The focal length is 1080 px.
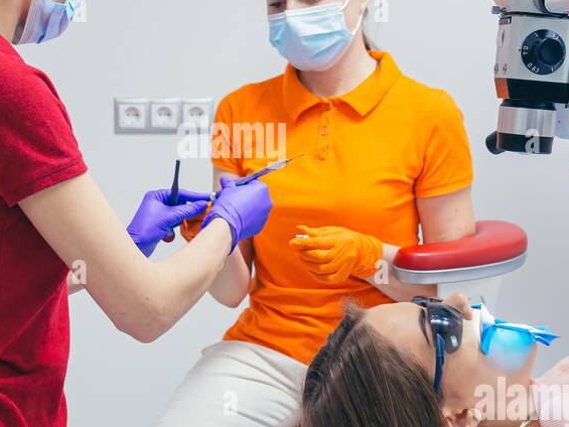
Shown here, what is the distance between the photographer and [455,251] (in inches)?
69.7

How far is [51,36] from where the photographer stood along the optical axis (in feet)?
4.33

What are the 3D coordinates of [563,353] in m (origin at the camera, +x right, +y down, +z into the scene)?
(0.71, 0.36, 2.80)

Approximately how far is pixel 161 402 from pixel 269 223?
949mm

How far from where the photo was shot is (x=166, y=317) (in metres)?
1.16

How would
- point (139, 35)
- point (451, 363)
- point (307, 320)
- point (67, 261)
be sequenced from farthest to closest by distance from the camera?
point (139, 35), point (307, 320), point (451, 363), point (67, 261)

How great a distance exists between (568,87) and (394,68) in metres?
0.82

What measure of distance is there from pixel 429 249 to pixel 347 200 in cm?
19

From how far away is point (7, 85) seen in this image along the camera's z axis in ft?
3.40

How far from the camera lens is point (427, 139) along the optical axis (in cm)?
193

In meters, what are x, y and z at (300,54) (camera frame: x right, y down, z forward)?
(0.03, -0.28, 1.92)

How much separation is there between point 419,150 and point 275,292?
1.18 ft

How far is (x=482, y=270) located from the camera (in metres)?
1.79

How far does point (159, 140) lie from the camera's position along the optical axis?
8.64 feet

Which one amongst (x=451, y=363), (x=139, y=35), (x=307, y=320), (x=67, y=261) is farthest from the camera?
(x=139, y=35)

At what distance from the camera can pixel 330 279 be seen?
5.84 ft

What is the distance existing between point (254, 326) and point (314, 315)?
11 cm

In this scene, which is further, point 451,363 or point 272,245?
point 272,245

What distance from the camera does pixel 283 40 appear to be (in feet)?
6.27

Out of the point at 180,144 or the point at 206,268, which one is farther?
the point at 180,144

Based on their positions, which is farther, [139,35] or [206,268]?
[139,35]

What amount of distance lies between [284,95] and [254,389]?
0.55 m

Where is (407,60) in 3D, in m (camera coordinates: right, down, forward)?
(0.30, -0.37, 2.65)
